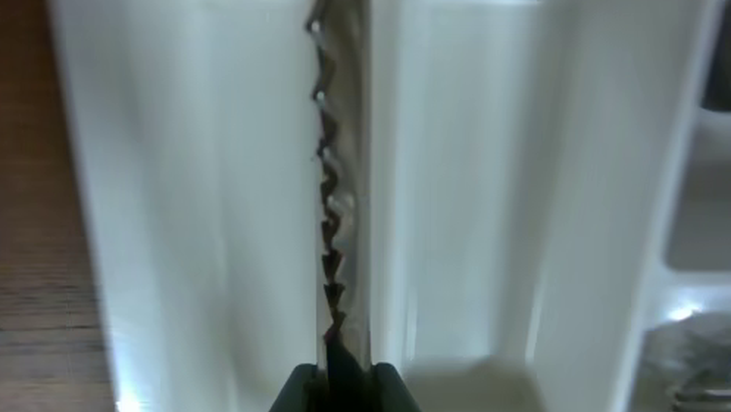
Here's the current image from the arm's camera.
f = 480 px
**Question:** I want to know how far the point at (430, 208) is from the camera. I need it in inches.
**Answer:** 7.6 inches

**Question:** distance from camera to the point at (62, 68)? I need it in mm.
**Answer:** 174 millimeters

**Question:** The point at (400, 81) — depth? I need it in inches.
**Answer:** 7.0 inches

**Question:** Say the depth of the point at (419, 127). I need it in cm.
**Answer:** 18.5 centimeters

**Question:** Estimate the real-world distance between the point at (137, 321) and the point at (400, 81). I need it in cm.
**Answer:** 12.7 centimeters

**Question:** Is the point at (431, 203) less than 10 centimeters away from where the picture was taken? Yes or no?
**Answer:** no

